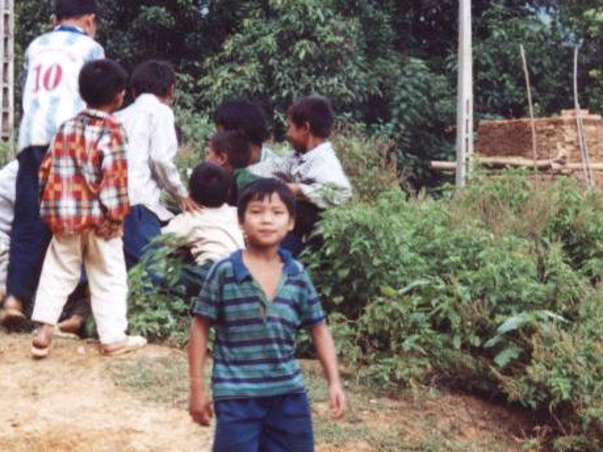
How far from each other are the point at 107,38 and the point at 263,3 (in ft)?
9.99

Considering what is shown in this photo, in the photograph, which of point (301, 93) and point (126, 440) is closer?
point (126, 440)

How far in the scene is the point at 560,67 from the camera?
80.1 ft

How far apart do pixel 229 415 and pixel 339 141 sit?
8680mm

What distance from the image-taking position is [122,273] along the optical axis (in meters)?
6.66

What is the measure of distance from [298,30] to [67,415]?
1557 centimetres

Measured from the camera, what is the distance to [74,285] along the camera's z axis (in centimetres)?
662

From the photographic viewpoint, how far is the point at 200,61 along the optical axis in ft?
75.0

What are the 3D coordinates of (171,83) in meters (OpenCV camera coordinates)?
(-0.79, -0.87, 7.26)

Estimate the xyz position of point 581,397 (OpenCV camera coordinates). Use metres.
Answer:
(1.41, 0.87, 6.25)

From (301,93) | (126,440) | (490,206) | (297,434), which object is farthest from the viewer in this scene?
(301,93)

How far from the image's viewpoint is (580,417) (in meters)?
6.31

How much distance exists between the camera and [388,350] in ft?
22.8

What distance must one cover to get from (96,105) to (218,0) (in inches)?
662

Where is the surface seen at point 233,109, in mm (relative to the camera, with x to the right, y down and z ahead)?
(-401, -684, 7063)

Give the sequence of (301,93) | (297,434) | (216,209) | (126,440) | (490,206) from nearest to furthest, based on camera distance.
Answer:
(297,434) → (126,440) → (216,209) → (490,206) → (301,93)

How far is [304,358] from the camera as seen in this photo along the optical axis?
23.5 feet

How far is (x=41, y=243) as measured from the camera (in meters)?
6.92

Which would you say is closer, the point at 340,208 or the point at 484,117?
the point at 340,208

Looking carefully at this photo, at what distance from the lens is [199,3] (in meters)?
22.9

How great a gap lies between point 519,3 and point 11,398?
21467mm

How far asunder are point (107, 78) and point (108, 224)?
79 cm
